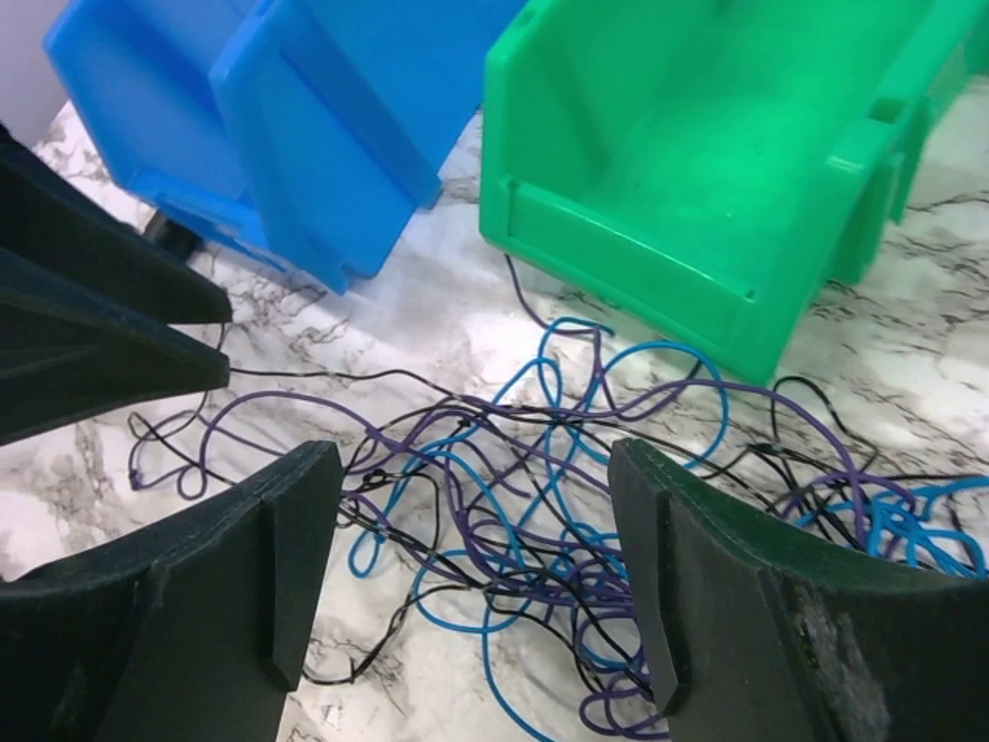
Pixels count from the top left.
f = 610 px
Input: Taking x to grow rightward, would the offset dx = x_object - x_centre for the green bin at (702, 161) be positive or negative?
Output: positive
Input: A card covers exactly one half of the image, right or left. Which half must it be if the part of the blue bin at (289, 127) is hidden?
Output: left
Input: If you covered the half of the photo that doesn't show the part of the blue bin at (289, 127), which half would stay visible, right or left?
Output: left
